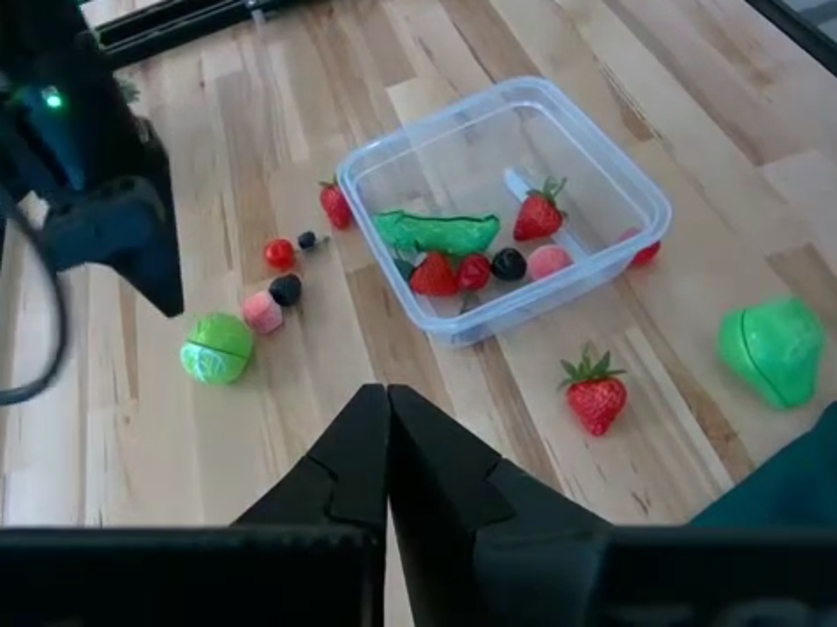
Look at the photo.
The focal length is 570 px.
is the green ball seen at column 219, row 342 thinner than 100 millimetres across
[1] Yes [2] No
1
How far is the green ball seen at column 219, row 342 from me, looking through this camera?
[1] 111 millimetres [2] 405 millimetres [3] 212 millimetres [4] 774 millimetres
2
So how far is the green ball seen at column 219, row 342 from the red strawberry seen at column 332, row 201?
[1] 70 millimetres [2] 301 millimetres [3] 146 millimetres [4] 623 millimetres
3
